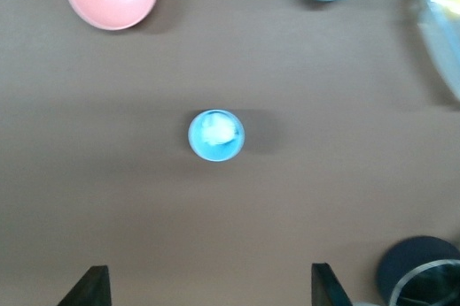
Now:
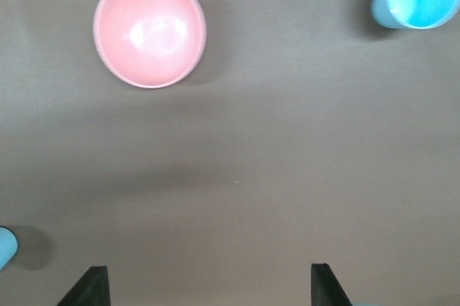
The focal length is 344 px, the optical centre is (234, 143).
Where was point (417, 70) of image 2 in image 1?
[341, 40]
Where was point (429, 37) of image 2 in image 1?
[354, 12]
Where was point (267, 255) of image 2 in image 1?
[203, 192]
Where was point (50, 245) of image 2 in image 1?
[15, 166]
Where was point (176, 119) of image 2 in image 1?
[133, 63]
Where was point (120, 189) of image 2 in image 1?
[80, 121]
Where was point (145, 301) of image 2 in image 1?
[95, 224]
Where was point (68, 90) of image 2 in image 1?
[41, 28]
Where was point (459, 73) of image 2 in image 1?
[377, 47]
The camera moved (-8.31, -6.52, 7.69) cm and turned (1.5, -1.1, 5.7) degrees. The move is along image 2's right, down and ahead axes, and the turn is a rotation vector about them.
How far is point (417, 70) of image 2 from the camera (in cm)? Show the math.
Same point in image 1: (341, 40)
Lens distortion: small
Corrected for the turn = (341, 40) rotated by (-1.5, 1.1, -5.7) degrees = (337, 39)
Disparity in x = 337 − 417 = -80 px
Pixels from centre = 337 − 234 = 103 px
Depth = (focal length × move right − pixels from centre × move ahead) / disparity = (344 × (-8.31) − 103 × 7.69) / (-80) = (-2858.64 − 792.07) / (-80) = -3650.71 / (-80) = 45.6 cm
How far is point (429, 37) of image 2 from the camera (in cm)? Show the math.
Same point in image 1: (354, 12)
Lens distortion: small
Corrected for the turn = (354, 12) rotated by (-1.5, 1.1, -5.7) degrees = (347, 10)
Disparity in x = 347 − 429 = -82 px
Pixels from centre = 347 − 234 = 113 px
Depth = (focal length × move right − pixels from centre × move ahead) / disparity = (344 × (-8.31) − 113 × 7.69) / (-82) = (-2858.64 − 868.97) / (-82) = -3727.61 / (-82) = 45.5 cm
